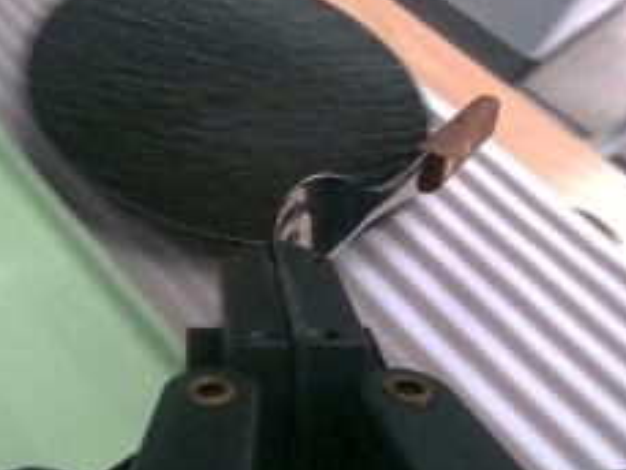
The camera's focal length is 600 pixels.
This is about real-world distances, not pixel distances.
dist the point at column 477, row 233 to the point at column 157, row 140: 17 centimetres
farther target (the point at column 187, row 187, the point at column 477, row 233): the point at column 477, row 233
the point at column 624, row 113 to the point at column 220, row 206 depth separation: 135 centimetres
